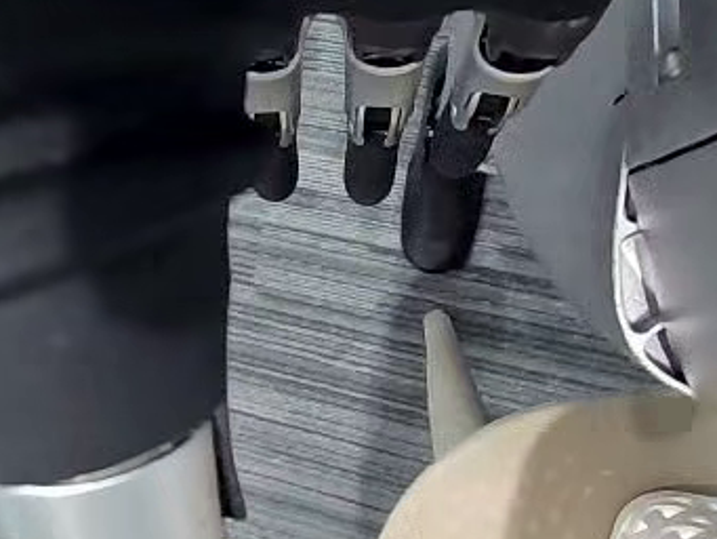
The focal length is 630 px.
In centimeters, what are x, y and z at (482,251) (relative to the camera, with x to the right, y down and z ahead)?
(11.1, -1.5, 61.4)

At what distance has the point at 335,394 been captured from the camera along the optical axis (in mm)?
635

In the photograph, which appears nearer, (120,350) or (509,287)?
(120,350)

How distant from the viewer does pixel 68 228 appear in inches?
1.99

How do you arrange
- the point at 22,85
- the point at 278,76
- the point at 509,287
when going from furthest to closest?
1. the point at 509,287
2. the point at 278,76
3. the point at 22,85

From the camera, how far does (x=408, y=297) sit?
0.622 m

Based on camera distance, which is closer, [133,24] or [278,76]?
[133,24]

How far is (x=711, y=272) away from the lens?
0.117m

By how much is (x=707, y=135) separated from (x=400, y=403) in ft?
1.773

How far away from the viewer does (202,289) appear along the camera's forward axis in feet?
0.203

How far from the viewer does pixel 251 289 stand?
0.633 meters

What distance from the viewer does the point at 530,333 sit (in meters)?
0.615

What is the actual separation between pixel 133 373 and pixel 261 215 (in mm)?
578

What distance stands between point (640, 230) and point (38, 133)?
0.396 feet

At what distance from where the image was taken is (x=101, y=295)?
0.054 meters

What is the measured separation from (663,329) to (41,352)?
12.4 cm

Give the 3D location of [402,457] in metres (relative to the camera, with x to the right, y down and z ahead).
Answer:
(0.044, 0.188, 0.633)

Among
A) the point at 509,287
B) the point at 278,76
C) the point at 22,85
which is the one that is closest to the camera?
the point at 22,85

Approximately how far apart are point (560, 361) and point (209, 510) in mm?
585

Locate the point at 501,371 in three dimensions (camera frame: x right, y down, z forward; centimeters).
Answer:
(13.3, 9.7, 62.0)

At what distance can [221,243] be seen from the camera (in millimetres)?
64

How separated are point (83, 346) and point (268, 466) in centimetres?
62.8

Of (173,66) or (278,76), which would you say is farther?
(278,76)
